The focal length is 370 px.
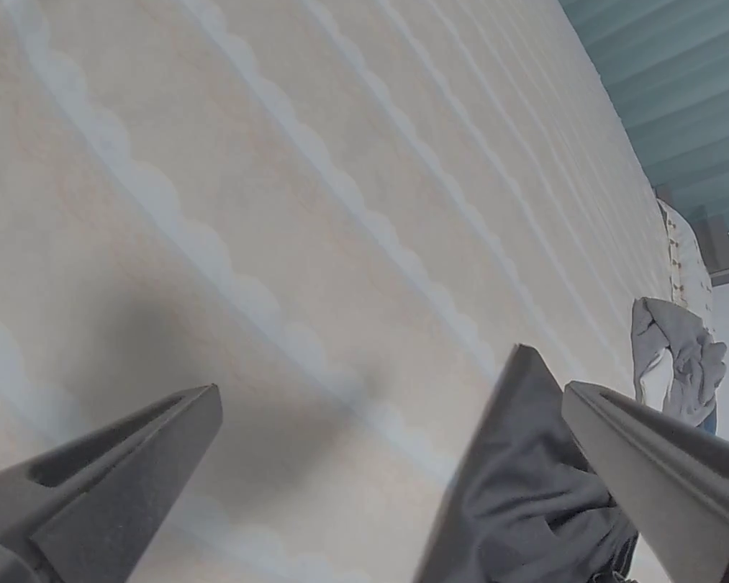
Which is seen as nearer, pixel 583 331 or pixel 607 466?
pixel 607 466

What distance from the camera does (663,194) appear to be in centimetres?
135.2

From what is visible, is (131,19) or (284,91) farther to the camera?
(284,91)

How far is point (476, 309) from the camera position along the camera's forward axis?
244mm

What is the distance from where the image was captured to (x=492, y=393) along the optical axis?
0.802ft

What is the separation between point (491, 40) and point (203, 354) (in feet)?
1.398

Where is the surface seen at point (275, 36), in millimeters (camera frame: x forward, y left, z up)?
(166, 50, 133)

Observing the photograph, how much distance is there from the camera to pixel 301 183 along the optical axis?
0.556 feet

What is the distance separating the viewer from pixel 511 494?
0.732 ft

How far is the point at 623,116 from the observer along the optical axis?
1.203 meters

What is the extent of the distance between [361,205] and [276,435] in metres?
0.116

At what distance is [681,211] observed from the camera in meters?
1.367

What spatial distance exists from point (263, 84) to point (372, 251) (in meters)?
0.100

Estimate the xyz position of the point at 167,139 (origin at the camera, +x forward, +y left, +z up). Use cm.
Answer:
(13.0, 7.9, 5.6)

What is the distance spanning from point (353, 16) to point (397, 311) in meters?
0.194

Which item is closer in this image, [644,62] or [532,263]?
[532,263]

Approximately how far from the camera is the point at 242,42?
15.3 cm

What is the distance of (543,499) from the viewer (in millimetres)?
246

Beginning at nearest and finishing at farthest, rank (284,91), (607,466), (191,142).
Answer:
(607,466)
(191,142)
(284,91)

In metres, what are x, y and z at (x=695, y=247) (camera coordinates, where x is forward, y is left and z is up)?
(1.006, -1.137, 0.097)

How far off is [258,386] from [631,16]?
1.603m

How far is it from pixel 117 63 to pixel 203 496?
6.54 inches

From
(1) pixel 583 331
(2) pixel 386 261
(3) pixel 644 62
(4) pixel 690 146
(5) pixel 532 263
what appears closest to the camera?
(2) pixel 386 261
